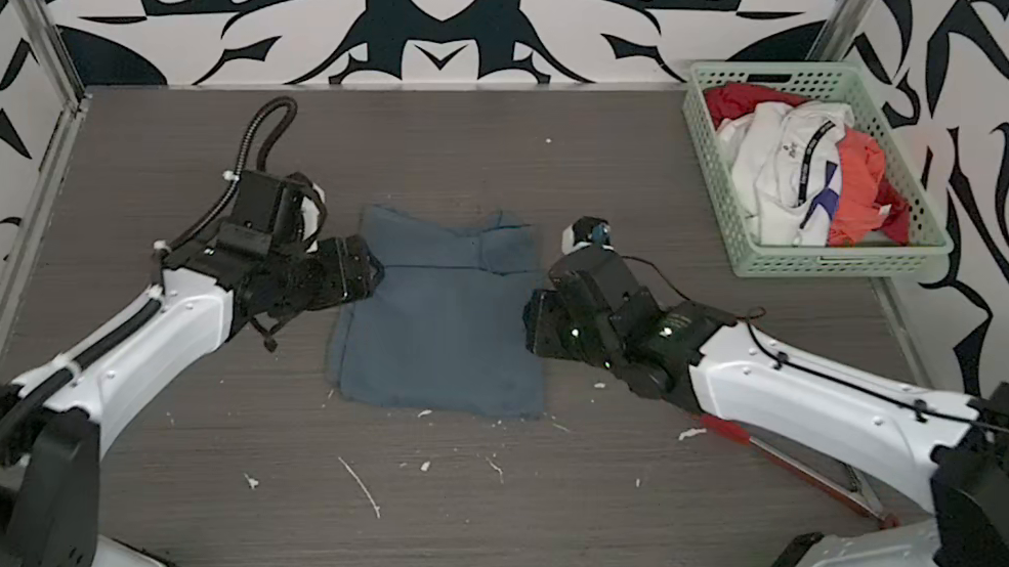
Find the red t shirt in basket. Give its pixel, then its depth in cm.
(870, 208), 99.9 cm
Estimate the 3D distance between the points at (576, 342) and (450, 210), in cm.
36.8
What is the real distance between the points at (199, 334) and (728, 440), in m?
0.62
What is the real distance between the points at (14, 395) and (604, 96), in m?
0.98
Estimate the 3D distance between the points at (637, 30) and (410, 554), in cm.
81.5
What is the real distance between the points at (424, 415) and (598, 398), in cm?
20.5
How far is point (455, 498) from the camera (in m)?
0.85
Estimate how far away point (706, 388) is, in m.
0.59
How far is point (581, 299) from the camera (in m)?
0.69
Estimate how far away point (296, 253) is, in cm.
76.8
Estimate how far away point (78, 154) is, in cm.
121.0
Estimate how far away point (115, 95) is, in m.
1.26
